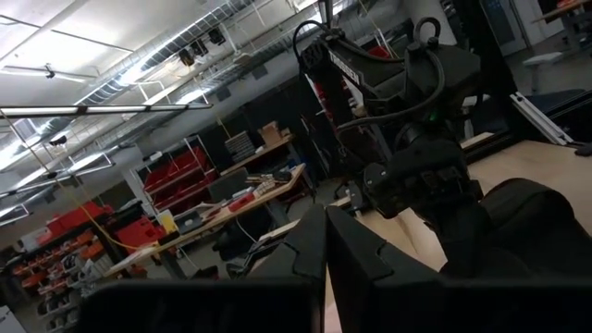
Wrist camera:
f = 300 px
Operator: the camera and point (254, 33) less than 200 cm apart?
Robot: No.
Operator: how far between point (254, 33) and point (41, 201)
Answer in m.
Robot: 4.517
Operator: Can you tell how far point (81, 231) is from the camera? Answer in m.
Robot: 2.978
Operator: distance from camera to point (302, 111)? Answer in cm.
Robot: 520.9
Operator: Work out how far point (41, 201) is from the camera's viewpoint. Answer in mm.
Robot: 4925
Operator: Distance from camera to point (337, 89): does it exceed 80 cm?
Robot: No.
